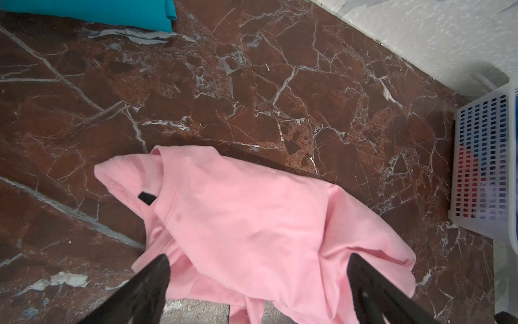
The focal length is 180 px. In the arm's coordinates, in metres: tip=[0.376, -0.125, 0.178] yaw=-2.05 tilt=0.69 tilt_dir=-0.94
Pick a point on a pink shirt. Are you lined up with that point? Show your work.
Pink shirt: at (252, 224)
Where the gripper would land, going straight down: (218, 225)
Error right in the image ≈ 0.043 m
Error up in the image ≈ -0.004 m
Image right, in the arm's axes = (cos(yaw), sin(yaw)) = (cos(-2.05), sin(-2.05)) = (-0.461, -0.887)
Image up, in the arm's axes = (-sin(yaw), cos(yaw)) = (0.887, -0.461)
Move = error right · image right + error up · image up = 0.043 · (-0.461, -0.887) + (-0.004) · (0.887, -0.461) = (-0.023, -0.036) m
New position = tip + move = (0.376, -0.125) + (-0.023, -0.036) = (0.353, -0.161) m
Length of the move = √((-0.023)² + (-0.036)²) = 0.043 m
Lined up (within 0.02 m)? 0.043 ≥ 0.02, so no
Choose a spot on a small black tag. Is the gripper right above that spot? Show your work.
Small black tag: at (146, 198)
Where the gripper would land, going straight down: (218, 225)
Error right in the image ≈ -0.074 m
Error up in the image ≈ 0.028 m
Image right, in the arm's axes = (cos(yaw), sin(yaw)) = (cos(-2.05), sin(-2.05)) = (-0.461, -0.887)
Image up, in the arm's axes = (-sin(yaw), cos(yaw)) = (0.887, -0.461)
Move = error right · image right + error up · image up = -0.074 · (-0.461, -0.887) + 0.028 · (0.887, -0.461) = (0.059, 0.053) m
New position = tip + move = (0.376, -0.125) + (0.059, 0.053) = (0.435, -0.072) m
Length of the move = √(0.059² + 0.053²) = 0.079 m
Lined up (within 0.02 m)? 0.079 ≥ 0.02, so no
